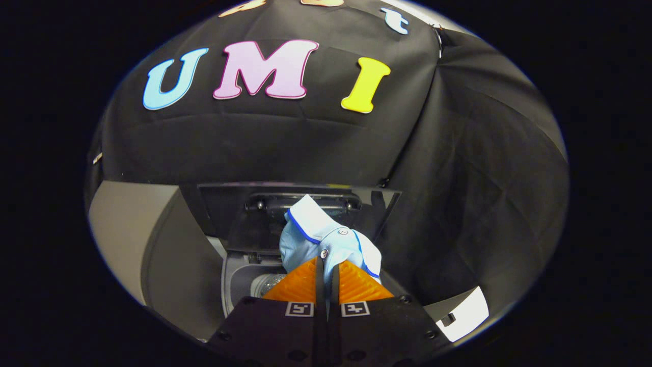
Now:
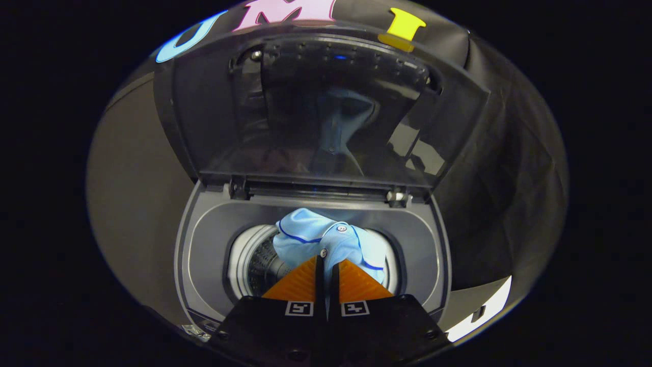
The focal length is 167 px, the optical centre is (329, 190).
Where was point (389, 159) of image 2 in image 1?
hidden
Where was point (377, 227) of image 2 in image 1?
hidden
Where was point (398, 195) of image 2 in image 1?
hidden
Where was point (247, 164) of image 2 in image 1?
[258, 246]
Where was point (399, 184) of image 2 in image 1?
hidden
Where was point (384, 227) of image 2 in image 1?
hidden
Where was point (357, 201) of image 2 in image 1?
hidden
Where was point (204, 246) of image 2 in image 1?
[237, 291]
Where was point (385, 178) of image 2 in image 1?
hidden
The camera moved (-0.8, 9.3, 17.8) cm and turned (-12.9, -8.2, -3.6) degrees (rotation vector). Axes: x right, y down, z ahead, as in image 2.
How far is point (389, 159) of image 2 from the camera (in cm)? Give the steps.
Same point in image 1: hidden, so can't triangulate
Depth by eye ≈ 20.3 cm
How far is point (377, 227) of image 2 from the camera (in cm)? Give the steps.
Same point in image 1: hidden, so can't triangulate
Depth by eye ≈ 28.7 cm
